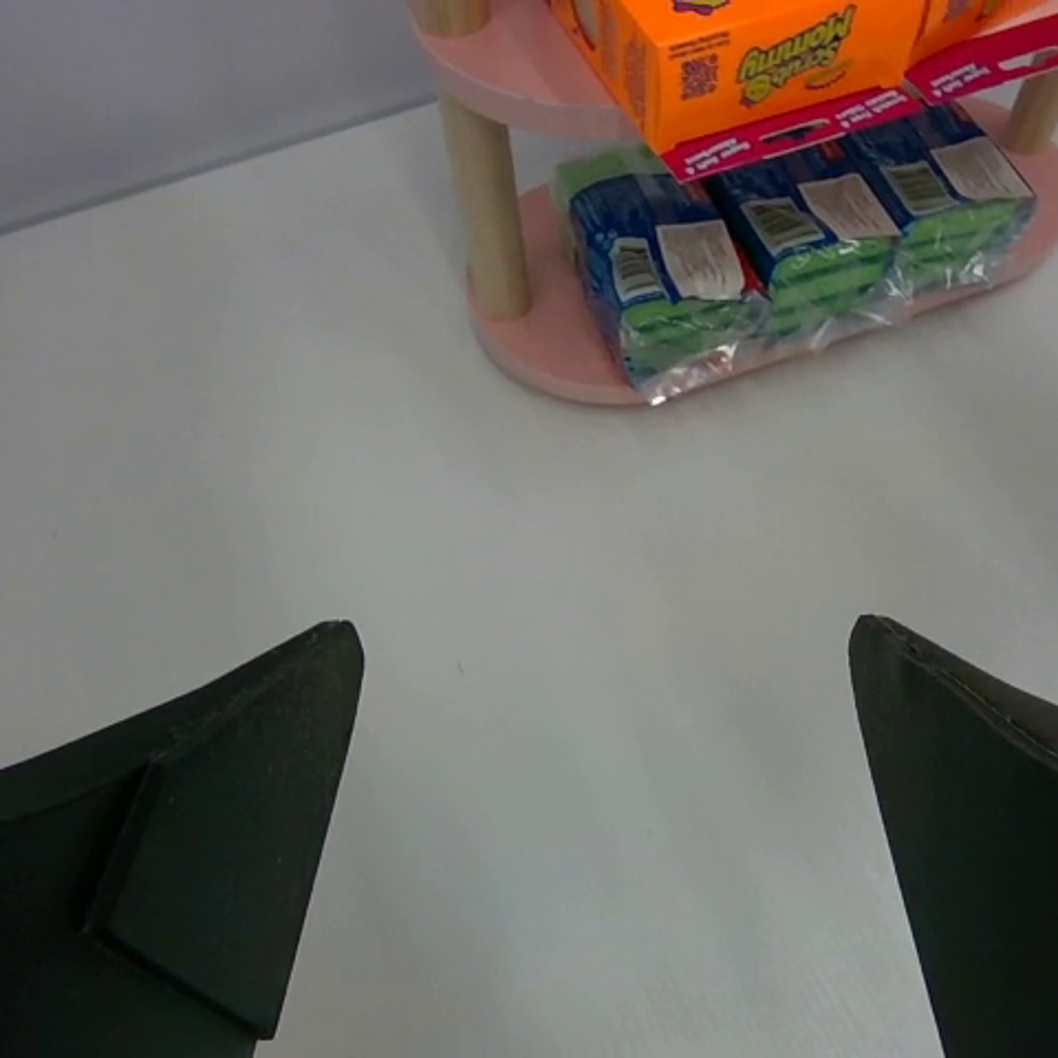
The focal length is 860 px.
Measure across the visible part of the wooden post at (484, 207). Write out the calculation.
Real size ≈ 2.8 cm
Edge pixels: (462, 211), (516, 202)
Size in pixels = √((516 - 462)² + (211 - 202)²) = 55 px
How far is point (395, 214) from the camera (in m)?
0.577
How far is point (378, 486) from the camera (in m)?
0.471
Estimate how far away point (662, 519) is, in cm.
45.6
